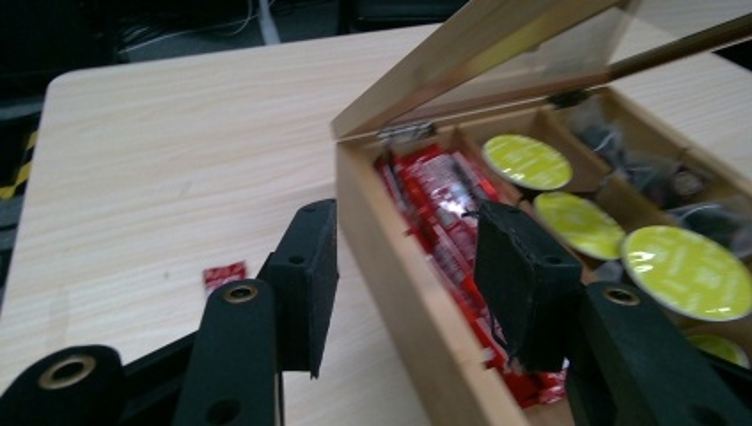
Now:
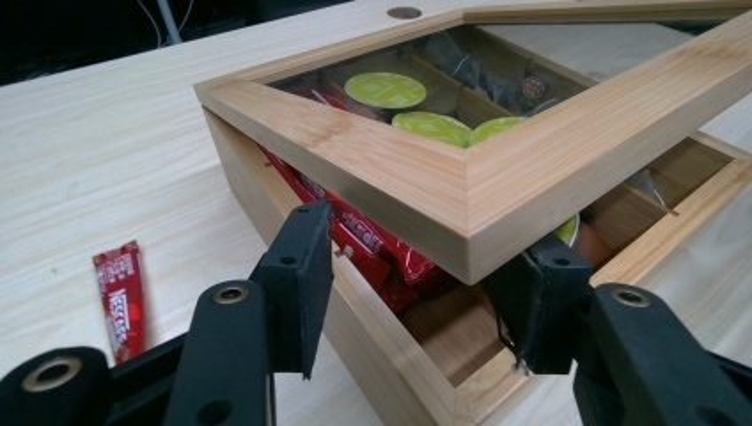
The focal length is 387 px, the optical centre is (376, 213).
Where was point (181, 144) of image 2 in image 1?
[290, 157]
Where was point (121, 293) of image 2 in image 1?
hidden
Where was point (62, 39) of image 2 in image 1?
[163, 0]
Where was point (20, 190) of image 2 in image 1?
[140, 180]
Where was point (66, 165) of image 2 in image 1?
[181, 161]
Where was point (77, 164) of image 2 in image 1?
[191, 160]
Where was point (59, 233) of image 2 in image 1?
[172, 234]
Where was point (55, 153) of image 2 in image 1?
[172, 145]
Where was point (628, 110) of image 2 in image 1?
out of view
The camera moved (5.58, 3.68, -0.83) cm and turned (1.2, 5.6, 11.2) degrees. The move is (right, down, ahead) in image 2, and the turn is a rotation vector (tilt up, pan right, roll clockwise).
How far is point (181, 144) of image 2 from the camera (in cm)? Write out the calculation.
Match in image 1: (290, 157)
Lens distortion: small
Without the rotation = (290, 157) rotated by (-1.2, -5.6, -11.2) degrees = (241, 186)
Shift in x = 241 - 181 = 60 px
Pixels from centre = 241 - 376 = -135 px
Depth = (focal length · move right - pixels from centre · move ahead) / shift = (387 · 5.58 - (-135) · (-0.83)) / 60 = (2159.46 - 112.05) / 60 = 2047.41 / 60 = 34.1 cm
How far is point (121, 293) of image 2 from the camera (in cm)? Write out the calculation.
Match in image 1: hidden, so can't triangulate
Estimated depth ≈ 21.8 cm
